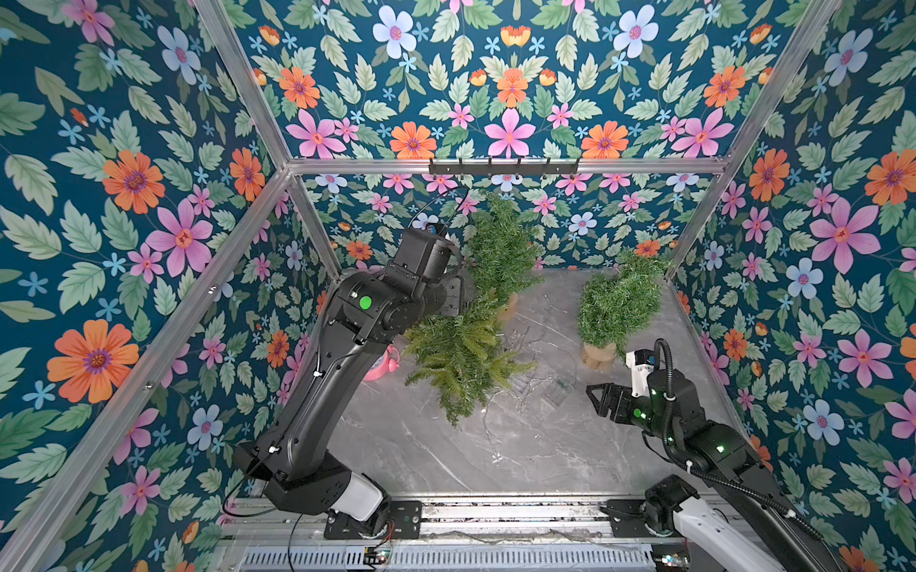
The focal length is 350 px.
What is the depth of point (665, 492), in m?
0.67
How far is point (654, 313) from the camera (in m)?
0.84
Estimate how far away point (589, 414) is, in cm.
90.7
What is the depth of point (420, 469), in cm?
82.6
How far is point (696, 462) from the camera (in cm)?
50.4
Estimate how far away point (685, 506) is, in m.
0.63
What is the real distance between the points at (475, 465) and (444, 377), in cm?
26.0
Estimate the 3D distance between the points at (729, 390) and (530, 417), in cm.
58.2
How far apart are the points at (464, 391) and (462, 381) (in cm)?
2.2
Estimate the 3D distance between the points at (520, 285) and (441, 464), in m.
0.49
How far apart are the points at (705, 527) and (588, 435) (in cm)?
30.9
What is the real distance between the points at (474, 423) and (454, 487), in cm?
15.2
